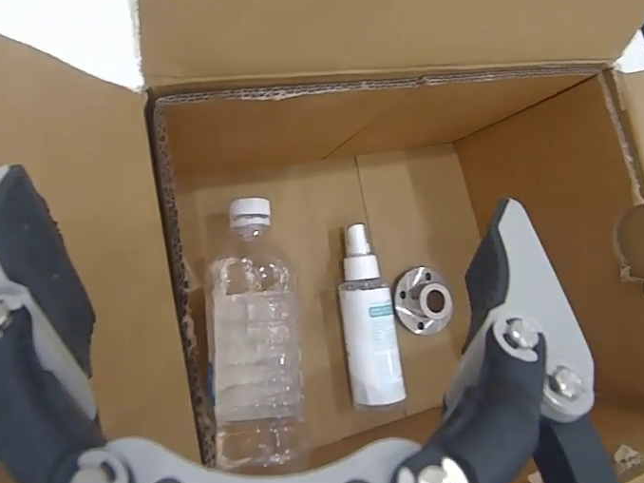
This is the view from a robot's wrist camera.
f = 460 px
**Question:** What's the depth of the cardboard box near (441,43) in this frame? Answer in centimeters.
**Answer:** approx. 23.5 cm

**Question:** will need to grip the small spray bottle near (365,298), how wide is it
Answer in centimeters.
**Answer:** approx. 3.9 cm

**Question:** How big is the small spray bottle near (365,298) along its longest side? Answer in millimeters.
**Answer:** approx. 134 mm

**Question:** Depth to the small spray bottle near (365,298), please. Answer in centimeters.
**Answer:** approx. 33.7 cm

